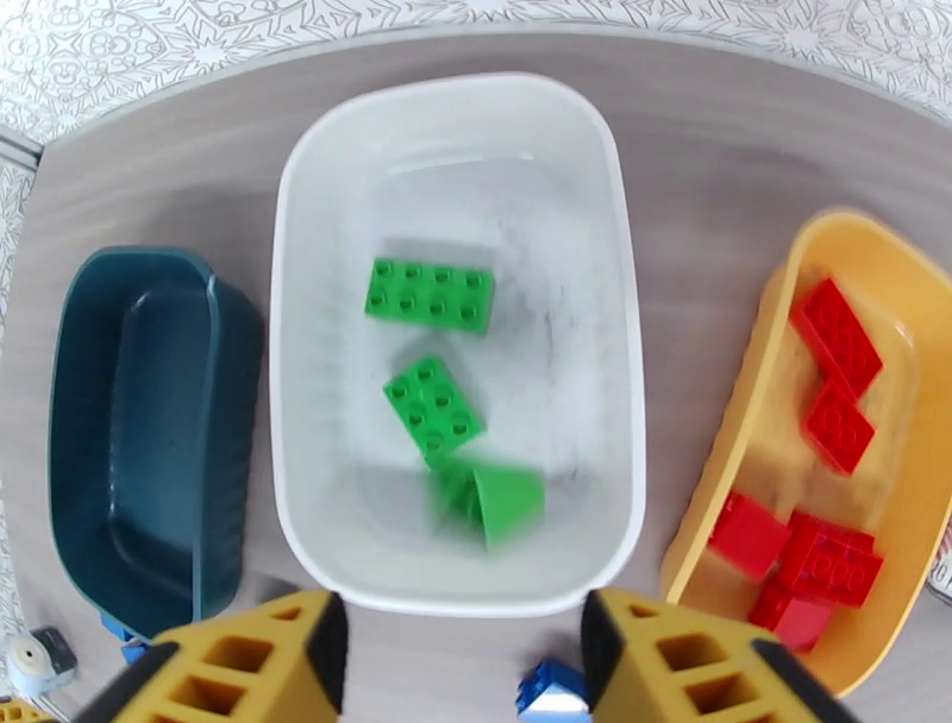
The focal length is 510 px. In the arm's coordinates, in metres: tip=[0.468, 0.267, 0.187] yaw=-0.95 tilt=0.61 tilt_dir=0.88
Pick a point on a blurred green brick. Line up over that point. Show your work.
Blurred green brick: at (495, 498)
Where the gripper would land: (536, 497)
Error right in the image: about -0.020 m
Error up in the image: about 0.002 m
Image right, in the arm's axes = (cos(yaw), sin(yaw)) = (cos(-0.95), sin(-0.95)) = (0.582, -0.813)
Image up, in the arm's axes = (-sin(yaw), cos(yaw)) = (0.813, 0.582)
Move = error right * image right + error up * image up = -0.020 * (0.582, -0.813) + 0.002 * (0.813, 0.582) = (-0.010, 0.017) m
New position = tip + move = (0.468, 0.267) + (-0.010, 0.017) = (0.458, 0.284) m
Distance to move = sqrt((-0.010)^2 + 0.017^2) = 0.01972 m
Lined up before the move (within 0.02 m)? 0.01972 < 0.02, so yes
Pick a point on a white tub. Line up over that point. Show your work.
White tub: at (308, 215)
Where the gripper would land: (536, 497)
Error right in the image: about -0.108 m
Error up in the image: about 0.143 m
Image right, in the arm's axes = (cos(yaw), sin(yaw)) = (cos(-0.95), sin(-0.95)) = (0.582, -0.813)
Image up, in the arm's axes = (-sin(yaw), cos(yaw)) = (0.813, 0.582)
Move = error right * image right + error up * image up = -0.108 * (0.582, -0.813) + 0.143 * (0.813, 0.582) = (0.053, 0.171) m
New position = tip + move = (0.468, 0.267) + (0.053, 0.171) = (0.521, 0.438) m
Distance to move = sqrt(0.053^2 + 0.171^2) = 0.179 m
Lined up before the move (within 0.02 m)? 0.179 >= 0.02, so no
